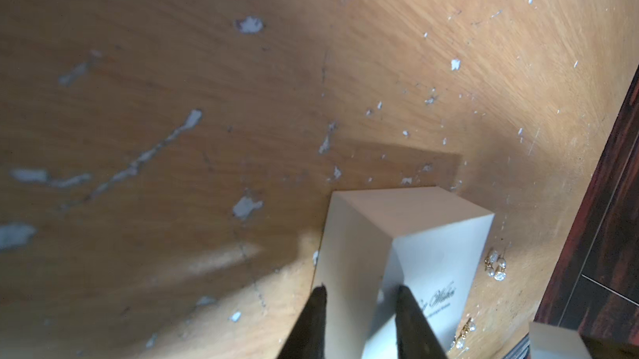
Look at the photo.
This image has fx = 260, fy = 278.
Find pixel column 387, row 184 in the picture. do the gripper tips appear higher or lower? lower
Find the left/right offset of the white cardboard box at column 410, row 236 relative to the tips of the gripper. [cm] right: 1.9 cm
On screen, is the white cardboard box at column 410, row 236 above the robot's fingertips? yes
